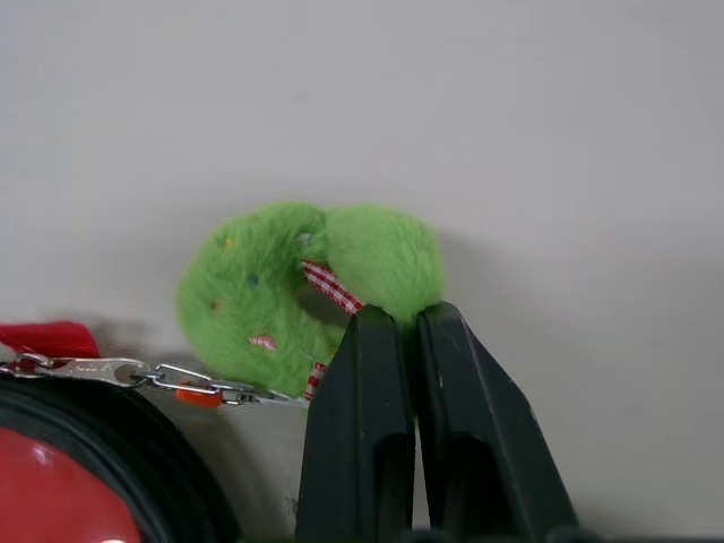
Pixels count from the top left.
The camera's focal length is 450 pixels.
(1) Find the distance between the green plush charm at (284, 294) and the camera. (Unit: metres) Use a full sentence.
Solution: In this image, the depth of the green plush charm at (284, 294) is roughly 0.102m.
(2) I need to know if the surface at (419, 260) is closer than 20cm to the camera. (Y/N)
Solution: Y
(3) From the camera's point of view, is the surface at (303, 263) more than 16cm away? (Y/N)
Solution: N
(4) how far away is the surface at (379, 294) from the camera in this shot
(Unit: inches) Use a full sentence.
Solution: The surface at (379, 294) has a depth from the camera of 3.5in.
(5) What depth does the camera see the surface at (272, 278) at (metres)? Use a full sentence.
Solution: From the lens, the surface at (272, 278) is about 0.100m away.
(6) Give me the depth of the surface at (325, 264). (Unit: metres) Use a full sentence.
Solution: The camera is separated from the surface at (325, 264) by 0.104m.
